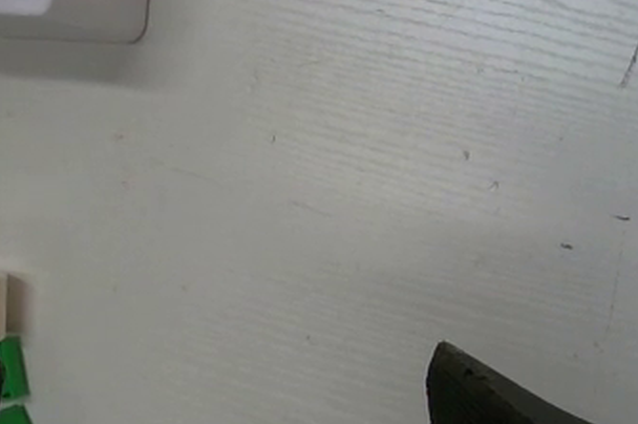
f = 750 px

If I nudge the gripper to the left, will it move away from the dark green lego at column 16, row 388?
Nope

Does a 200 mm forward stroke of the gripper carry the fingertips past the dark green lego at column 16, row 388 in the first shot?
Yep

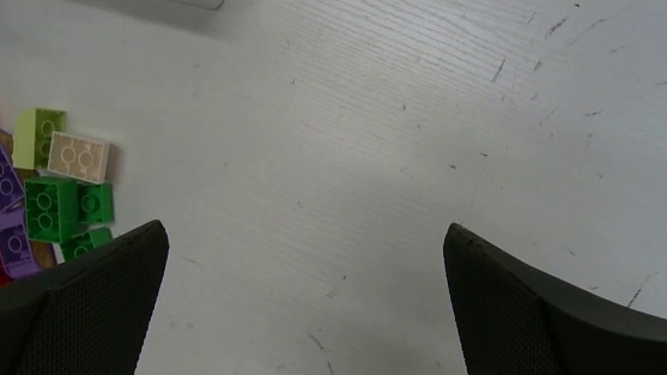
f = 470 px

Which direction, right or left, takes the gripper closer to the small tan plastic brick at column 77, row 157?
Left

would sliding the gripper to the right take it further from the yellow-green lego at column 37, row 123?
Yep

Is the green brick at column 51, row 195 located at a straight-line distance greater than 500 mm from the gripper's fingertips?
Nope

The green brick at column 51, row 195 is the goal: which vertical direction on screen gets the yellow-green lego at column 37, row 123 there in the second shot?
Down

